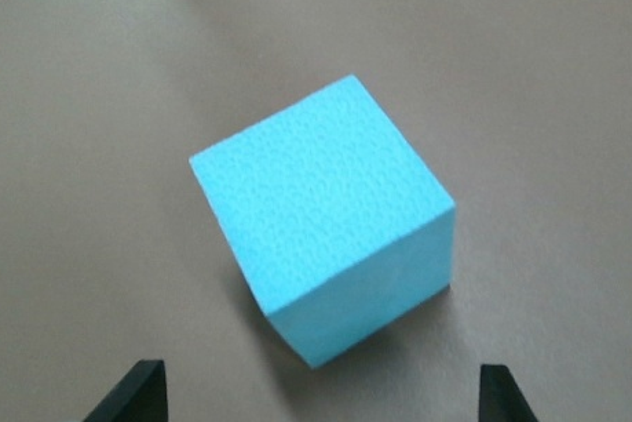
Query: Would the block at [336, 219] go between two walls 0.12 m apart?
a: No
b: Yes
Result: b
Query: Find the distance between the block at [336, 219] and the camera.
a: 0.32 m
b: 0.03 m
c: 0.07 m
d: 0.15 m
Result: d
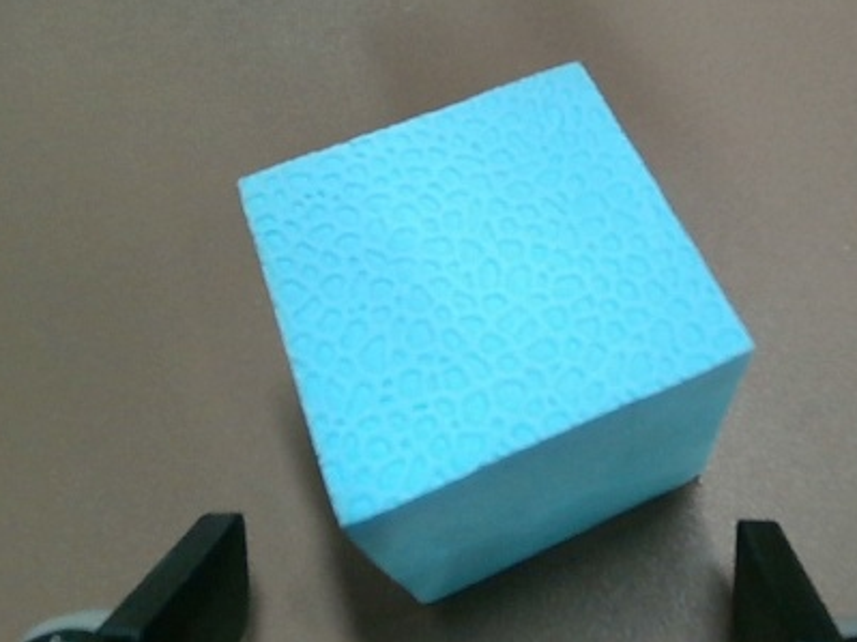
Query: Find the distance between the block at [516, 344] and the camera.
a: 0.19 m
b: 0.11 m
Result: b
